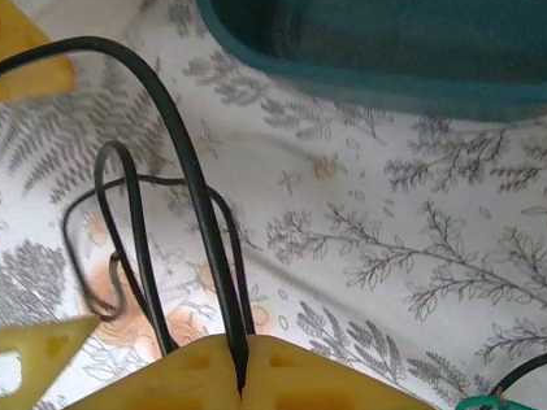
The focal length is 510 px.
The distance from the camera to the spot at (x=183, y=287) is 0.244 m.
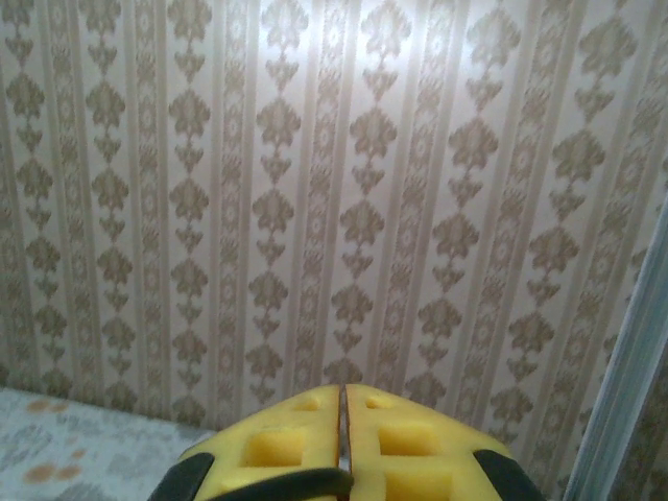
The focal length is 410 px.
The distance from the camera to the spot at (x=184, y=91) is 0.610 m.
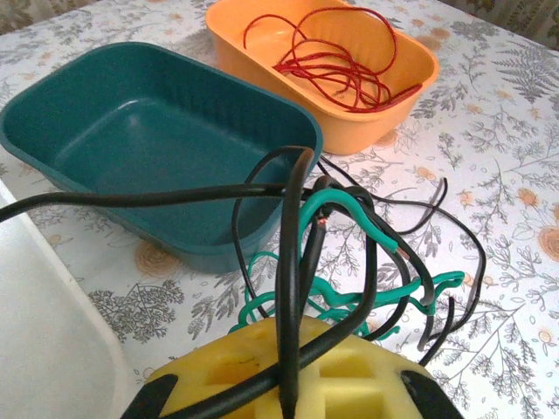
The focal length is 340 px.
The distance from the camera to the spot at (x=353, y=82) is 0.416 m.
